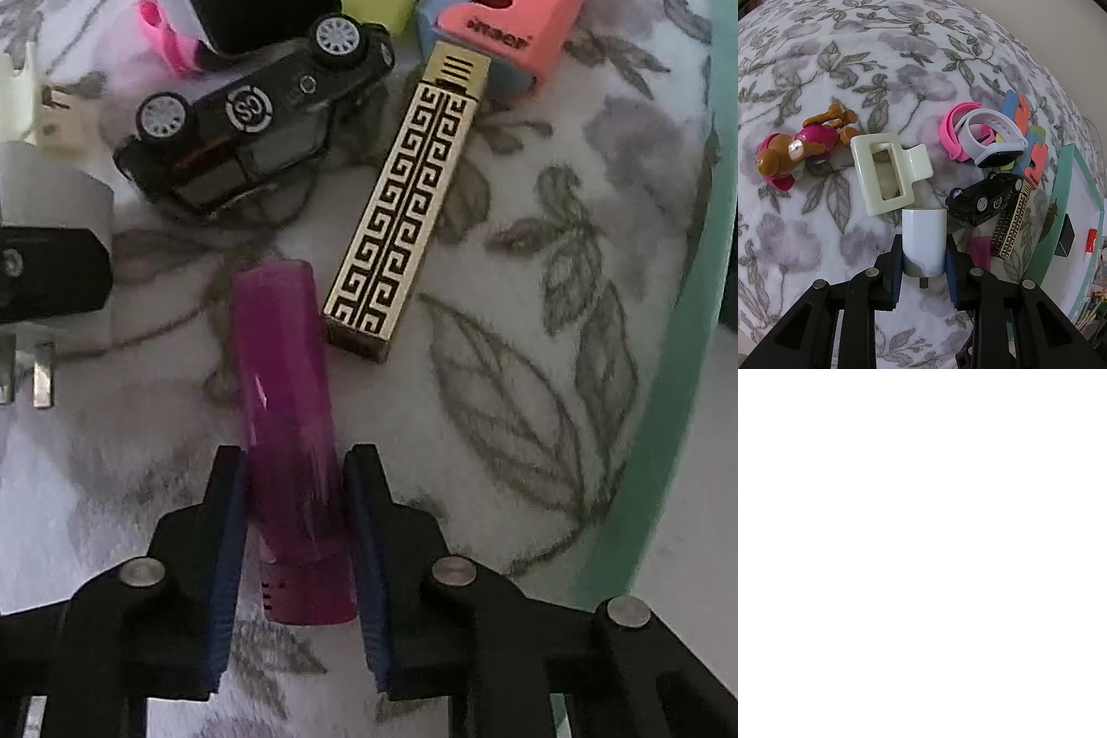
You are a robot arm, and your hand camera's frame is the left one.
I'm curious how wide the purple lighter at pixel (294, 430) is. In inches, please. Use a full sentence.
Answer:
The estimated width of the purple lighter at pixel (294, 430) is 0.7 inches.
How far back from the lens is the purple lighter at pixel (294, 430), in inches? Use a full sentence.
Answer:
The depth at the purple lighter at pixel (294, 430) is 4.6 inches.
